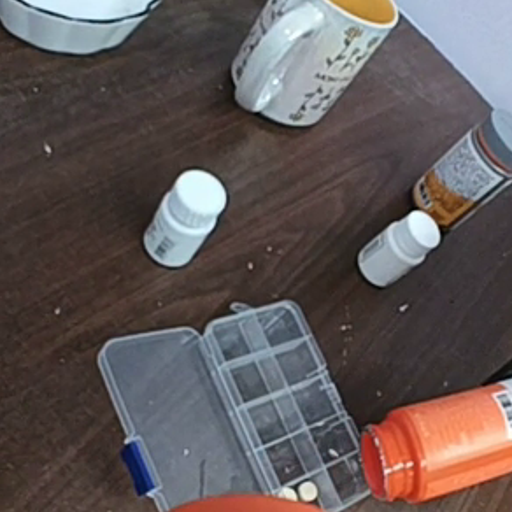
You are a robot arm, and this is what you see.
Operator: If one person said the small white bottle at (186, 214) is left of the orange bottle at (440, 446) and another said the orange bottle at (440, 446) is left of the small white bottle at (186, 214), which claim would be right, the first claim or the second claim?
Robot: the first claim
Operator: If the arm picks up the small white bottle at (186, 214) and sets it down on the orange bottle at (440, 446), is its sideways motion in the image leftward?
Robot: no
